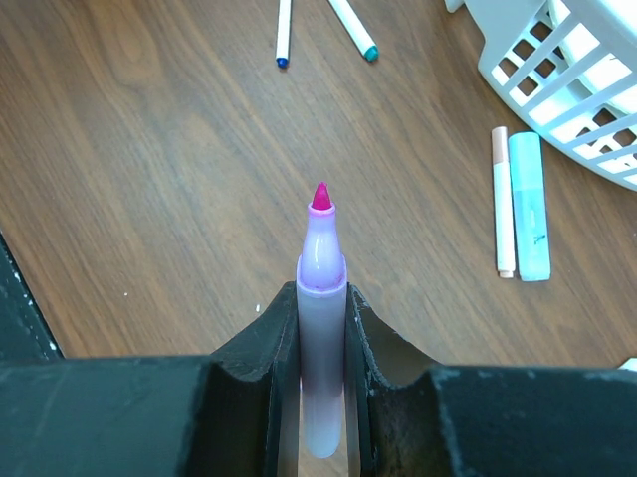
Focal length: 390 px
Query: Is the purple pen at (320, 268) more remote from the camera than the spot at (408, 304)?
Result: No.
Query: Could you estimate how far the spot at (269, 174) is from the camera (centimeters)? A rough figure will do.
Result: Approximately 33 cm.
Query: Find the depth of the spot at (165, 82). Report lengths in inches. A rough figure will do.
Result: Roughly 13 in.
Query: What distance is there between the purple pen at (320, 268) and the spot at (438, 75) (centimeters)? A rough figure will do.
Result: Close to 29 cm.
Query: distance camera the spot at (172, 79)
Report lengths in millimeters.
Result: Maybe 334 mm.
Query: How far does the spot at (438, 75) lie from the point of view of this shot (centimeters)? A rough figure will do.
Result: I'd estimate 33 cm.
